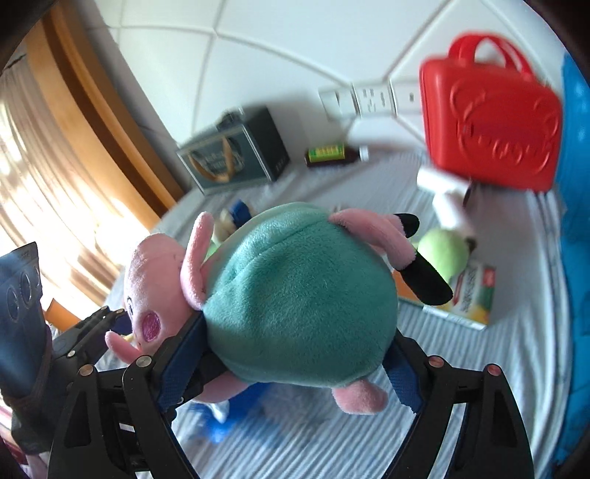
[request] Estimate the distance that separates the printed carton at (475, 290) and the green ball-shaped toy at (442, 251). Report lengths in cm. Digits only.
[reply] 7.4
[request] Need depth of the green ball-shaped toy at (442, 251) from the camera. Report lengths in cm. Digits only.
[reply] 20.5
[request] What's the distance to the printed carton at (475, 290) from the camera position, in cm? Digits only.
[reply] 20.1
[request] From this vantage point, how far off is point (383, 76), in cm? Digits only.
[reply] 34.4
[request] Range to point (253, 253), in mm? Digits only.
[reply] 88
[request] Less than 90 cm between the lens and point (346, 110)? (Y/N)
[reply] Y
